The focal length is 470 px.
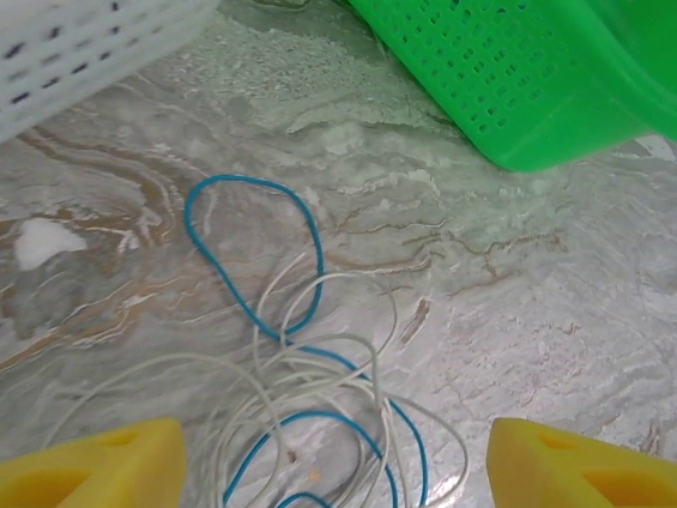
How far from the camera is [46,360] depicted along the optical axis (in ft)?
0.494

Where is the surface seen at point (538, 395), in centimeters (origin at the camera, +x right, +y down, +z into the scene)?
(9.3, 6.6, 21.8)

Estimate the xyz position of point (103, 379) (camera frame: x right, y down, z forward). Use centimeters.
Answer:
(-7.9, 4.2, 15.5)

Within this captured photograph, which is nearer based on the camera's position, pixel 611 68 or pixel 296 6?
pixel 611 68

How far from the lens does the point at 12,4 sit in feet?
0.318

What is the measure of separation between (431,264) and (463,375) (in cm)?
5.2

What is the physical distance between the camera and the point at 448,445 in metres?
0.193

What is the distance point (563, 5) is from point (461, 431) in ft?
0.535

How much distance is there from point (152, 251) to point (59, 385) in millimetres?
55

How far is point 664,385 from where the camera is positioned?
0.250 metres

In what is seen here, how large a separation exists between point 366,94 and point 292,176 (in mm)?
66

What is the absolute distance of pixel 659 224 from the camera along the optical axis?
0.967ft

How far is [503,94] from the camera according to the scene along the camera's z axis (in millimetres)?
211

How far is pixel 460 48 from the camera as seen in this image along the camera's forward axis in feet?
0.690

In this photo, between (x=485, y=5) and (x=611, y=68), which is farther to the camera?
(x=485, y=5)

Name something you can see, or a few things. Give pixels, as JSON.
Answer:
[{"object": "blue cable", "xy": [242, 179]}]

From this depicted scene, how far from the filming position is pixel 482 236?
238 mm

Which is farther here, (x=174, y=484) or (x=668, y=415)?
(x=668, y=415)
